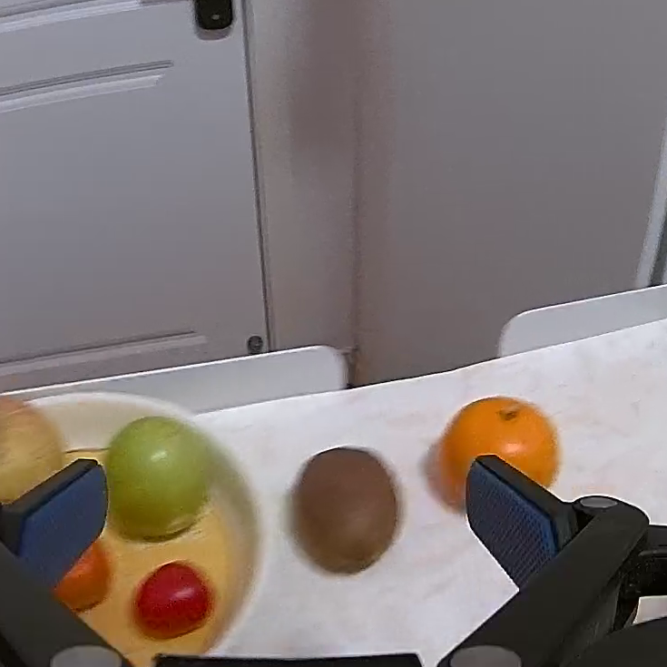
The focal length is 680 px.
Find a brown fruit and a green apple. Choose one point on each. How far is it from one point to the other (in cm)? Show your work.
Brown fruit: pixel (343, 503), depth ≈ 30.3 cm
Green apple: pixel (157, 462), depth ≈ 30.1 cm
Gap across the image ≈ 8.7 cm
Depth gap = 30.3 - 30.1 = 0.2 cm
Straight-line distance = √(gap across the image² + depth gap²) = √(8.7² + 0.2²) = 8.7 cm
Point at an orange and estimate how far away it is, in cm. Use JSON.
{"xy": [510, 429], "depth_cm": 31.4}
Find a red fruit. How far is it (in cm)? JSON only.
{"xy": [171, 601], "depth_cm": 26.2}
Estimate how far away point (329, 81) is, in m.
1.19
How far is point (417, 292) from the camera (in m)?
1.10
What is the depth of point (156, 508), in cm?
29.9
